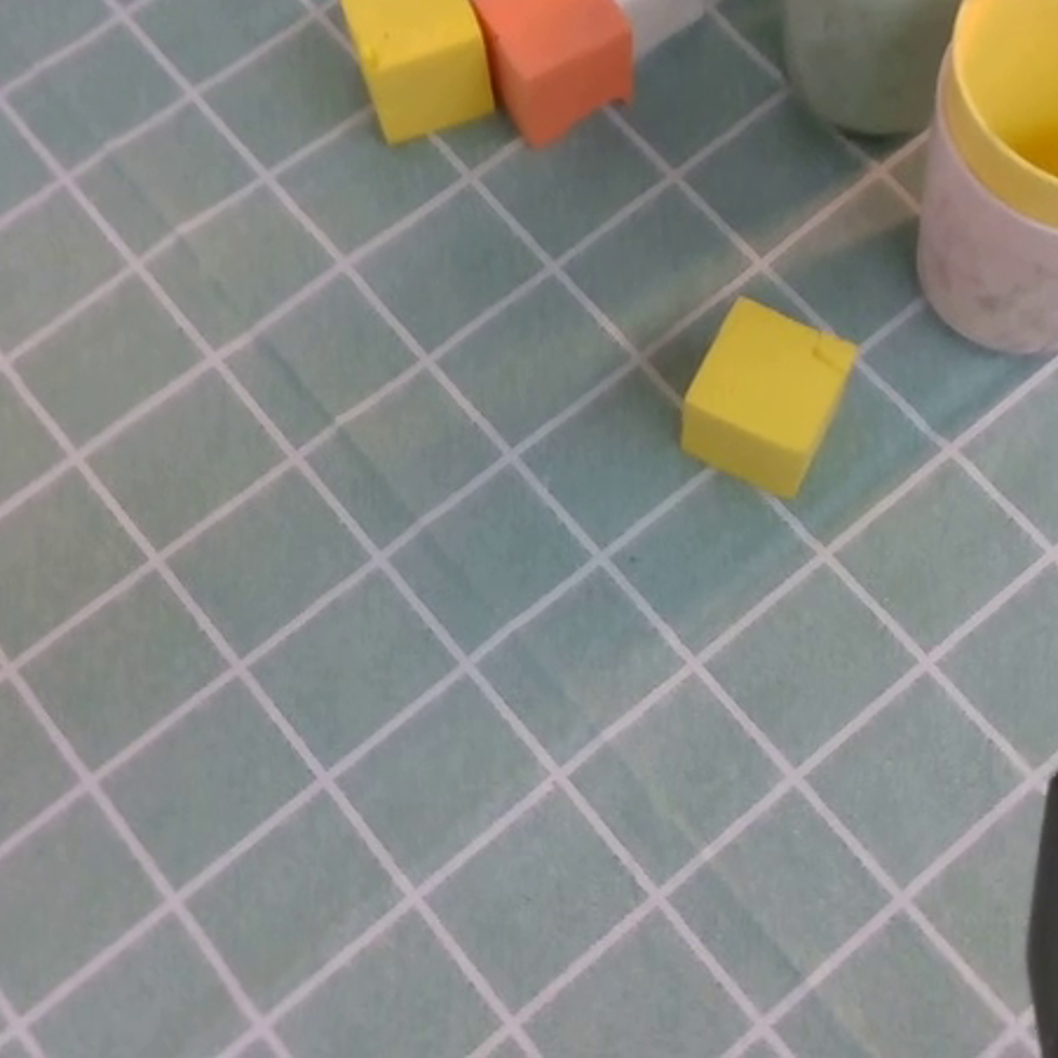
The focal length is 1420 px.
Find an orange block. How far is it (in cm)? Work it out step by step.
Pixel: (554, 26)
Edges: (494, 74), (622, 10)
Size in the image = √((622 − 494)² + (74 − 10)²) = 143 px
Actual size ≈ 4.1 cm
Depth = focal length × actual size ÷ size in the image = 1420 × 4.1 ÷ 143 = 40.7 cm
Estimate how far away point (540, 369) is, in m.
0.41
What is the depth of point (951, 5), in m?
0.36
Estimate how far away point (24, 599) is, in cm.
39.2
